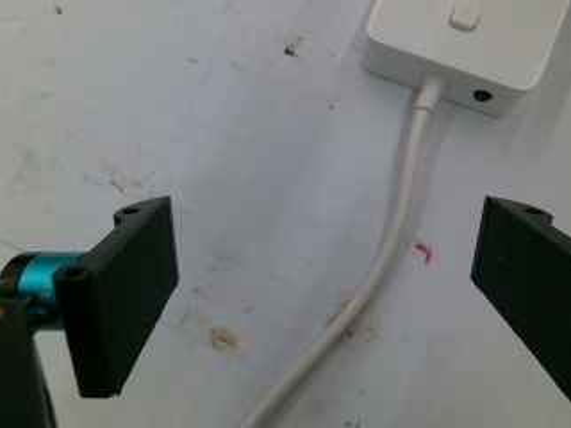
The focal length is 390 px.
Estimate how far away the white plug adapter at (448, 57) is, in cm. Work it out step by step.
True size ≈ 8.6 cm
Endpoints: (363, 57), (546, 57)
Apparent size = 546 − 363 = 183 px
Distance = focal length × true size ÷ apparent size = 390 × 8.6 ÷ 183 = 18.3 cm
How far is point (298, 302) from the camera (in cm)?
20.0
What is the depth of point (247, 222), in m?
0.21
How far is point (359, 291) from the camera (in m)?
0.19
